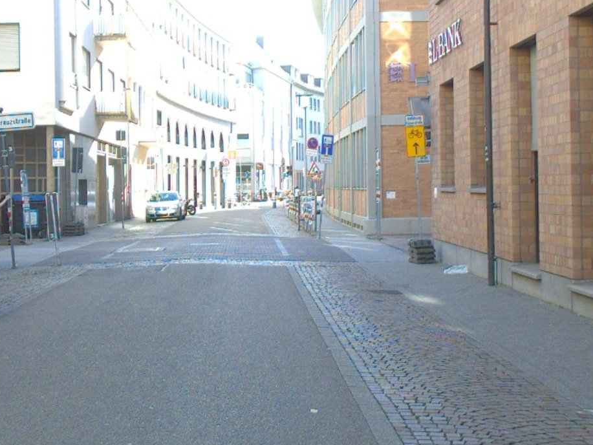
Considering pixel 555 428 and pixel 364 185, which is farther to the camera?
pixel 364 185

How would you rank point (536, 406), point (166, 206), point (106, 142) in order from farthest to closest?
1. point (166, 206)
2. point (106, 142)
3. point (536, 406)

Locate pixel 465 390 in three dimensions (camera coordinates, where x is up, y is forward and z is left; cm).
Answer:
(-125, 832, -132)

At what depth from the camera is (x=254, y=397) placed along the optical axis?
7.75 metres

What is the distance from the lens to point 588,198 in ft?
43.5

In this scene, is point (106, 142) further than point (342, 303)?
Yes

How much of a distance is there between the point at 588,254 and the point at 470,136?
6.42 meters

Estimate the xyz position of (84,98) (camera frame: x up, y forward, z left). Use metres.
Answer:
(4.51, 39.43, 8.11)

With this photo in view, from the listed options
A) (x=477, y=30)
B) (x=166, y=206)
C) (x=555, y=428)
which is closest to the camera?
(x=555, y=428)

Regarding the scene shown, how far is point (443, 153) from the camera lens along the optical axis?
72.9 feet

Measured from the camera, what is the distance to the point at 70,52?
114ft

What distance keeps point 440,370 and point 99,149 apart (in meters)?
36.5

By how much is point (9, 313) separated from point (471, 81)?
9.57m

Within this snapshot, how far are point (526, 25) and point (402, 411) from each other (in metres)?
9.25

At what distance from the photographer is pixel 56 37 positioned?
33.9 metres

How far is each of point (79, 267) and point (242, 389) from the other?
14.0 meters

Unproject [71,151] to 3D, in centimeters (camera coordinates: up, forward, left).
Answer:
(245, 3723, 812)

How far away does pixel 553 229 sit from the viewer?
14307 mm

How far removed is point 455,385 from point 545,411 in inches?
40.5

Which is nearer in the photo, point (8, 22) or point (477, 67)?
point (477, 67)

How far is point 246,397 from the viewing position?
7.76m

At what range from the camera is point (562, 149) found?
45.2 feet

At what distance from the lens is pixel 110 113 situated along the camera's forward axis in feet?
140
